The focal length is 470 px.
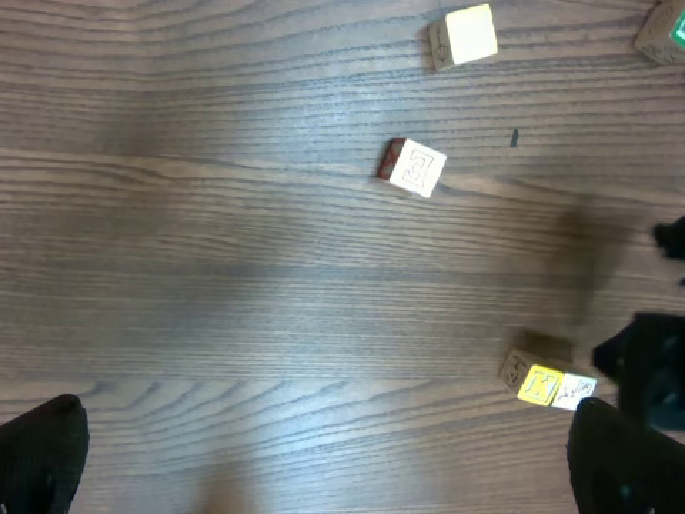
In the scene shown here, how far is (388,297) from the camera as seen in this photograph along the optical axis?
35.4 centimetres

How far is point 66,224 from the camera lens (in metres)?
0.298

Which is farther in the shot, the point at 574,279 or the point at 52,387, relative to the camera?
the point at 574,279

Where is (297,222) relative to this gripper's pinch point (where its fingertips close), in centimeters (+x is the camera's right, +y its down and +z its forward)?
(-2.7, -5.9, 23.2)

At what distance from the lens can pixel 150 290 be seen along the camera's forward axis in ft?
1.046

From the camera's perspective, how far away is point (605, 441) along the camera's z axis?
0.084 metres

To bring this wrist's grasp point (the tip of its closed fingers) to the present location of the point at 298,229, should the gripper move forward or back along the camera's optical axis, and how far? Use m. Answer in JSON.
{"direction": "forward", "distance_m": 0.233}

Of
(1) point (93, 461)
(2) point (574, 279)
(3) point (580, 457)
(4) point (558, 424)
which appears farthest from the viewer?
(4) point (558, 424)

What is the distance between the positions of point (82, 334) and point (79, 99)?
0.159 m

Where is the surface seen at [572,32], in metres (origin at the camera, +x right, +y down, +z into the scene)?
(0.162, -0.158, 0.332)

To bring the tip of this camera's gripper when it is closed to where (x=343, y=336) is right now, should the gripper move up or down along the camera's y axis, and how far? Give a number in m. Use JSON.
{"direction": "down", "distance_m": 0.027}

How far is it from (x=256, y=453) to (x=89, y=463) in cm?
12.6

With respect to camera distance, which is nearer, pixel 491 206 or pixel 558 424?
pixel 491 206

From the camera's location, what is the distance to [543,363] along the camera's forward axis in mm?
369

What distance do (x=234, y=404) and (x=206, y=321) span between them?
7.1 cm

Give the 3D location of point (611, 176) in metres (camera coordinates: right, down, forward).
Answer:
(0.207, -0.062, 0.364)

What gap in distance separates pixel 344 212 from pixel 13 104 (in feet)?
0.727

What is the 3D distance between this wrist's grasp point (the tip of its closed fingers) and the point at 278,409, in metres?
0.281

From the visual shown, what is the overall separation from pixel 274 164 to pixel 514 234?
18.9 cm

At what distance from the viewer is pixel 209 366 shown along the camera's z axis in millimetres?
340

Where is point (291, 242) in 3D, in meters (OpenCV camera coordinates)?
(-0.036, -0.011, 0.329)

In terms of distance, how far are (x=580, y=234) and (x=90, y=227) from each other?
14.25 inches

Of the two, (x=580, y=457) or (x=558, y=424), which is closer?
(x=580, y=457)

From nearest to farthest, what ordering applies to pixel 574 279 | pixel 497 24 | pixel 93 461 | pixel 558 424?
pixel 497 24, pixel 93 461, pixel 574 279, pixel 558 424

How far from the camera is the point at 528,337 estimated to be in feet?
1.265

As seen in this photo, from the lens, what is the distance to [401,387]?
37.5 centimetres

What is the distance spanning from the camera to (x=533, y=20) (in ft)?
1.066
